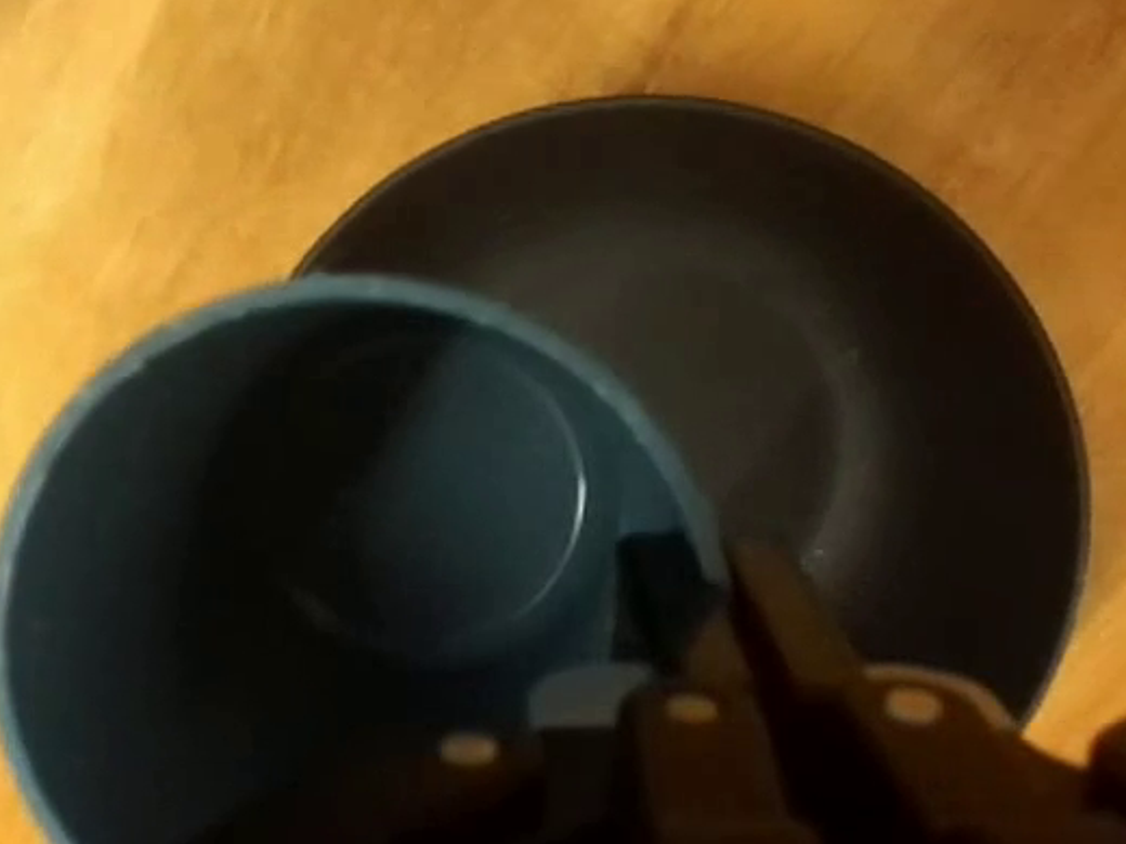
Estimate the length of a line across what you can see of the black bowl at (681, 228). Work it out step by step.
Actual size ~ 14.2 cm
Edges: (471, 133), (1086, 553)
Apparent size = sqrt((1086 - 471)**2 + (553 - 133)**2) = 745 px
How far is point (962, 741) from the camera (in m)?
0.123
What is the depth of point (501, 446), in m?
0.232
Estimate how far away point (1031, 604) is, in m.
0.314
